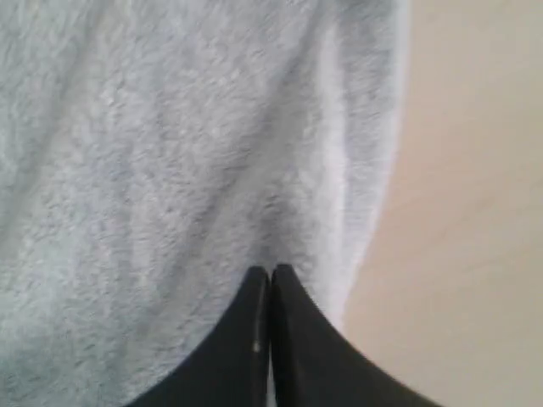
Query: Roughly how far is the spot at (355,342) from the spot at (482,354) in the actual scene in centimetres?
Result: 4.6
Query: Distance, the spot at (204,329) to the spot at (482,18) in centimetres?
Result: 14.5
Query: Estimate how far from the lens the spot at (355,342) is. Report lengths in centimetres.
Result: 16.1
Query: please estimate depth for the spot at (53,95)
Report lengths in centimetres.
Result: 15.5
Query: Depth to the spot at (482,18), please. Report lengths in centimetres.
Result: 14.2
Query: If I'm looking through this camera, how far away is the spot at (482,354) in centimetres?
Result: 15.7
